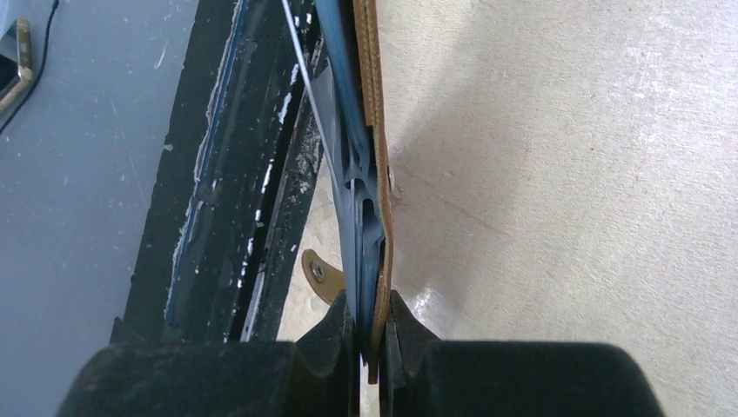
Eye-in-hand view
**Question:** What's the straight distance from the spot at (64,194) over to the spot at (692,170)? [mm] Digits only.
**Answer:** 475

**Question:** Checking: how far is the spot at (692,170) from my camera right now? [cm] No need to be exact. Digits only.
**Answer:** 14

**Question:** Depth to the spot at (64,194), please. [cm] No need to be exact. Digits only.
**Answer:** 36

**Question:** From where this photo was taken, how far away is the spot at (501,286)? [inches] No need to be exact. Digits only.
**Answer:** 7

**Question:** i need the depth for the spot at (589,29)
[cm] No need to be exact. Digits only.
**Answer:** 16

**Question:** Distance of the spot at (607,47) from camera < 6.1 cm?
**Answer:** no

